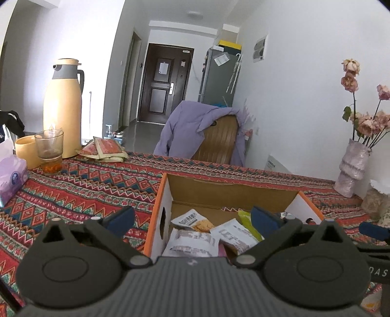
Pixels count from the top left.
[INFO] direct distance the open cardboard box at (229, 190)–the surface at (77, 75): 55.9 cm
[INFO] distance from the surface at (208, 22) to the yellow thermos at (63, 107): 403.9 cm
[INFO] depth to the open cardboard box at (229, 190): 38.2 cm
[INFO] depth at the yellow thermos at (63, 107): 41.7 cm
